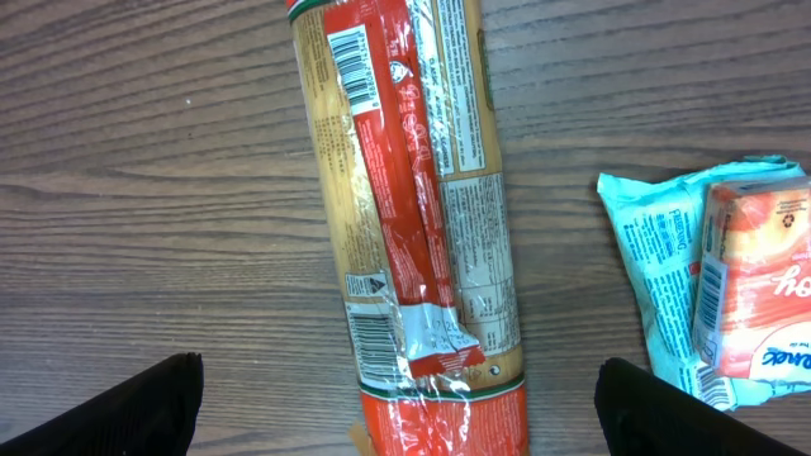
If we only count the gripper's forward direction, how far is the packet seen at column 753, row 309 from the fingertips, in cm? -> 5.2 centimetres
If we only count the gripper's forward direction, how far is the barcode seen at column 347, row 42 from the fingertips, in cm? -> 10.4 centimetres
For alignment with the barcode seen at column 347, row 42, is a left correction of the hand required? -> yes
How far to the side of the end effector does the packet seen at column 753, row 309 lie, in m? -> 0.129 metres to the right
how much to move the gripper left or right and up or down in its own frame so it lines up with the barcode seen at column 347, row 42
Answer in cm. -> 2.2 centimetres to the left / 7.0 centimetres up
